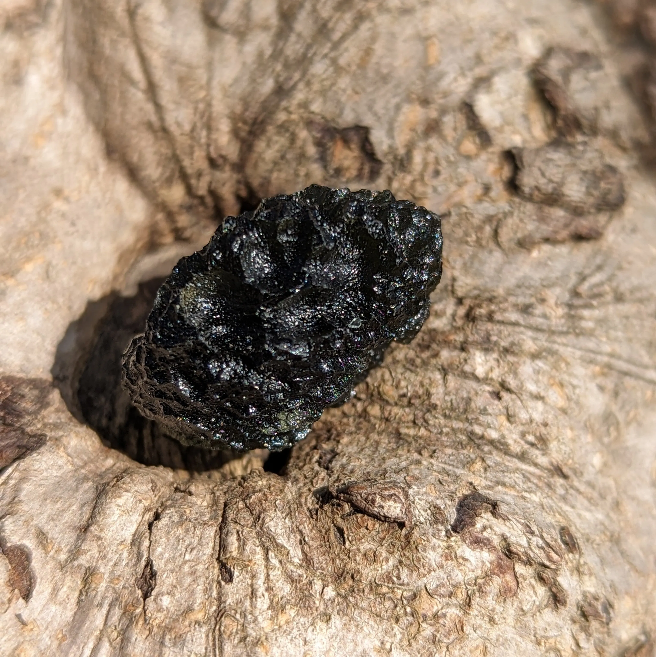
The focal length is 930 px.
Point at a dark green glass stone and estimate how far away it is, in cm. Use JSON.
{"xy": [283, 316], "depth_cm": 7.3}
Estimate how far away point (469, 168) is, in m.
0.085
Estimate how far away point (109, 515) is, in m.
0.073
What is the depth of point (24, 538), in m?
0.070
